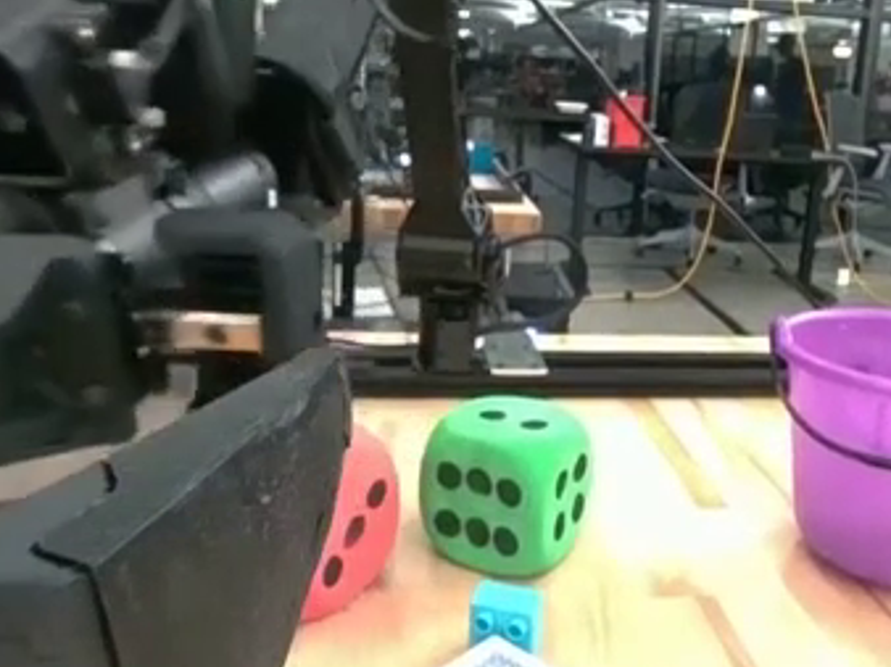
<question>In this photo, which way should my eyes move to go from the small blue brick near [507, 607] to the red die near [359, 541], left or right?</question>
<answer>left</answer>
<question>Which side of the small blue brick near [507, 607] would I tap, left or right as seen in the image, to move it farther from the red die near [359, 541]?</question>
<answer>left</answer>
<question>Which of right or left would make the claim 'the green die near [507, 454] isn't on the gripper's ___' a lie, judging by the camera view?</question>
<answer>left</answer>
